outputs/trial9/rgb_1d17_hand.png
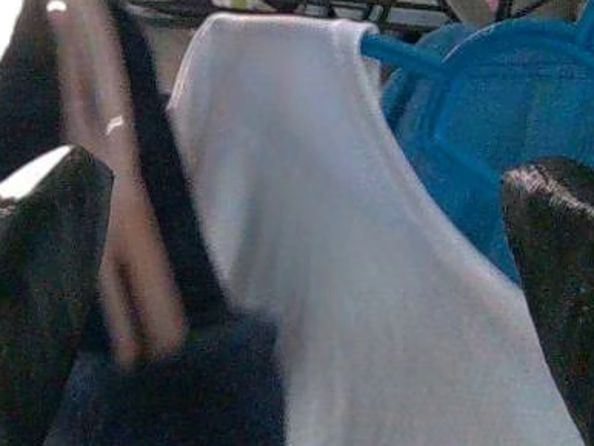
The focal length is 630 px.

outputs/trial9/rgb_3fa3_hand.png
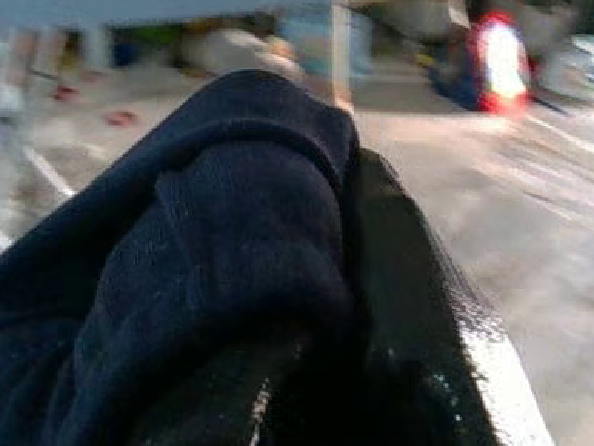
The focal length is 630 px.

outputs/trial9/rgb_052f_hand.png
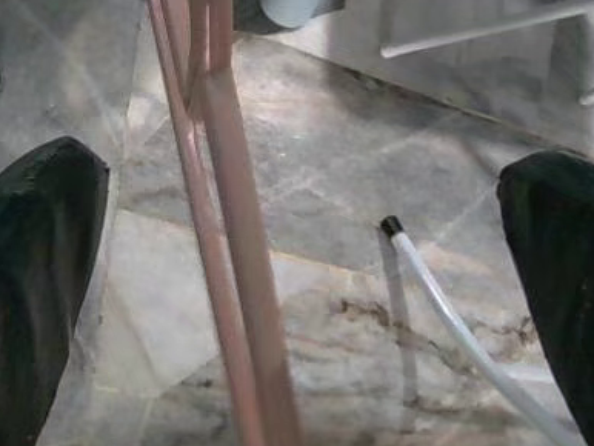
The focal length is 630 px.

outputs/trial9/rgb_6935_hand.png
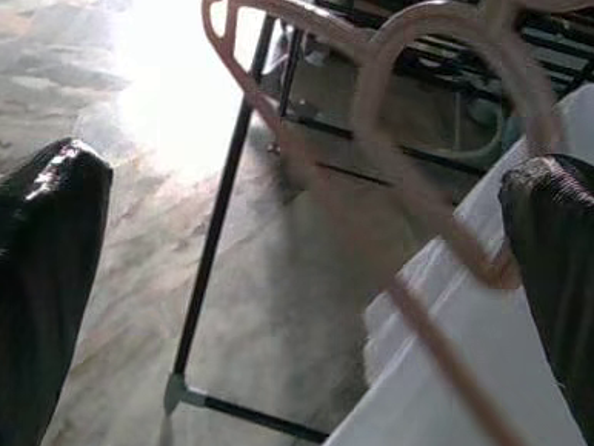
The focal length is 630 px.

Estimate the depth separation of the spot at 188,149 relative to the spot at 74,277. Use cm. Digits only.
132.6

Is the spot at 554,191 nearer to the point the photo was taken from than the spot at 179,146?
yes

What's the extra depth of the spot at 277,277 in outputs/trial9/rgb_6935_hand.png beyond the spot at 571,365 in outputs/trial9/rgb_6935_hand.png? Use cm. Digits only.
111.2

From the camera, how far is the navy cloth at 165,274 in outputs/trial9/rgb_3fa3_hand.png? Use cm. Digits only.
6.5

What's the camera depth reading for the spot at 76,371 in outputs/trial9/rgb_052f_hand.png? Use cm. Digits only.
80.6

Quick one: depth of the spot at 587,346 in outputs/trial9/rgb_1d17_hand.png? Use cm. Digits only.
8.4

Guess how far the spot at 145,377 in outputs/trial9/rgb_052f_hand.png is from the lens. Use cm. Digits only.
84.0

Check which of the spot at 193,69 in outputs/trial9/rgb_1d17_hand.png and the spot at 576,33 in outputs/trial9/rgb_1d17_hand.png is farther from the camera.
spot at 193,69 in outputs/trial9/rgb_1d17_hand.png

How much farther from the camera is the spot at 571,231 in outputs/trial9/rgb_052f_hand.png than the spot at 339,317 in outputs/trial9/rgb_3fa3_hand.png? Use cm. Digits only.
2.2

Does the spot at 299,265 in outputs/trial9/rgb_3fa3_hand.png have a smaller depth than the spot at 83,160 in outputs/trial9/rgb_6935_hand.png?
yes

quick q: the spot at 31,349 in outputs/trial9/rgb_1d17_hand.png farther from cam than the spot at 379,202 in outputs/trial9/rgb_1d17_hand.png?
no

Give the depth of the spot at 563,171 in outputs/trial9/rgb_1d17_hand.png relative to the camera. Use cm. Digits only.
9.5

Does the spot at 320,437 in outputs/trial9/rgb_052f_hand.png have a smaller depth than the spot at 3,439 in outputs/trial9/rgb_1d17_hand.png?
no

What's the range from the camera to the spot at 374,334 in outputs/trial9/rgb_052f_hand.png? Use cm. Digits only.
97.2

